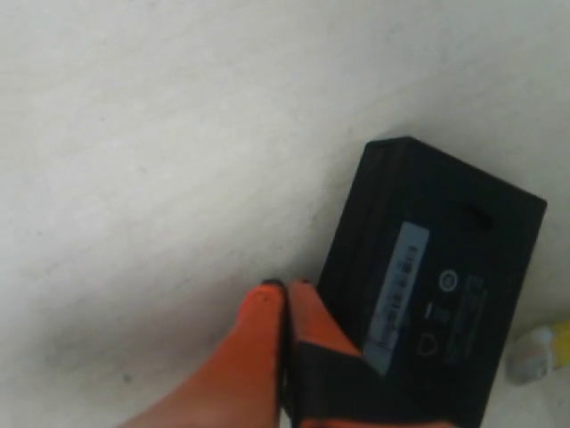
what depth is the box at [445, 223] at Somewhere near 0.113 m.
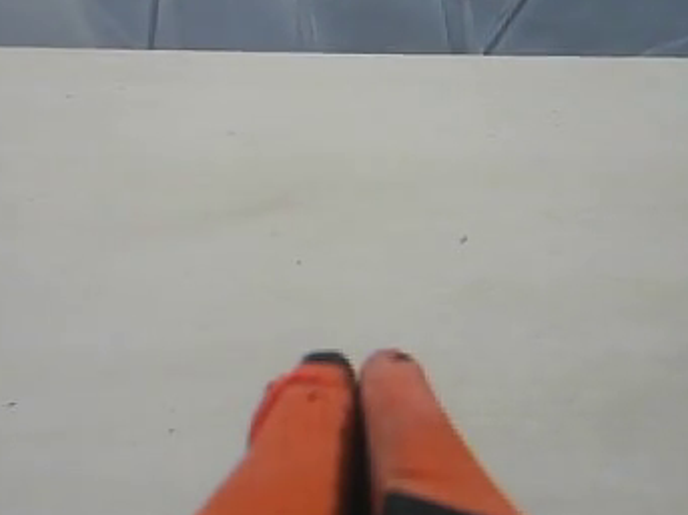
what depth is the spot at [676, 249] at Somewhere near 0.501 m.
